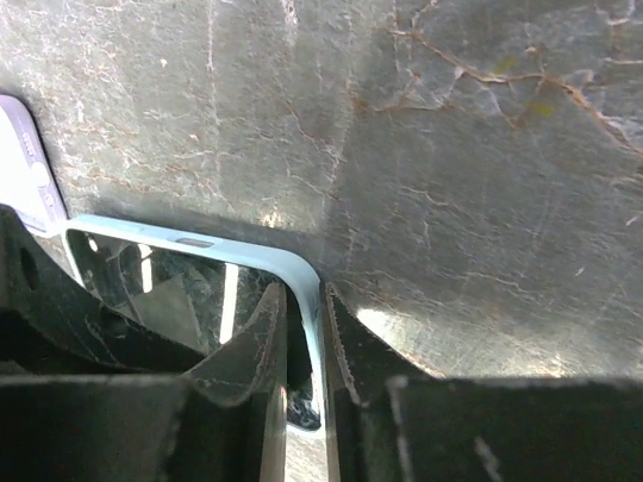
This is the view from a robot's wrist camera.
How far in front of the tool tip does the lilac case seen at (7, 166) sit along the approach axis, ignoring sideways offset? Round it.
11cm
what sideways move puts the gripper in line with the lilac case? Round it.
17cm to the left
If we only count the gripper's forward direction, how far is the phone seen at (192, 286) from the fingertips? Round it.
2cm
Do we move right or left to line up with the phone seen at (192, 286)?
Left
